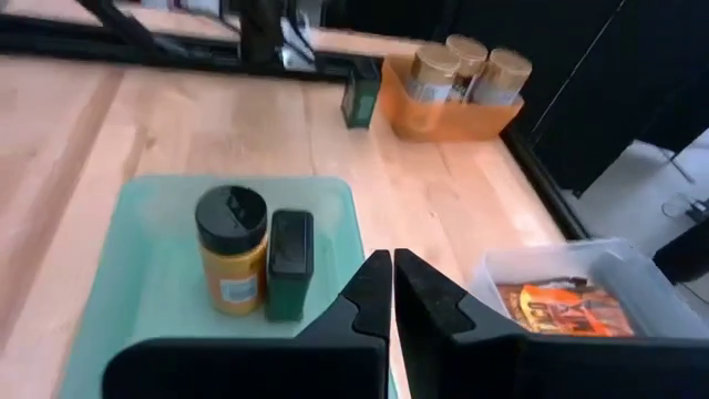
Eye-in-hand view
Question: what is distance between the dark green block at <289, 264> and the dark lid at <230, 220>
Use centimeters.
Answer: 4.9 cm

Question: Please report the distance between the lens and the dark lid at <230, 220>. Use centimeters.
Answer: 22.5 cm

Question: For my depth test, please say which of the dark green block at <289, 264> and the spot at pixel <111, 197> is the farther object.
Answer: The spot at pixel <111, 197>

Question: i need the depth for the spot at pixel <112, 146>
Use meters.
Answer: 0.386 m

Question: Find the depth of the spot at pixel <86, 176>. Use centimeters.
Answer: 35.5 cm

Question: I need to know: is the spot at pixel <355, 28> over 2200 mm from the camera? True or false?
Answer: False

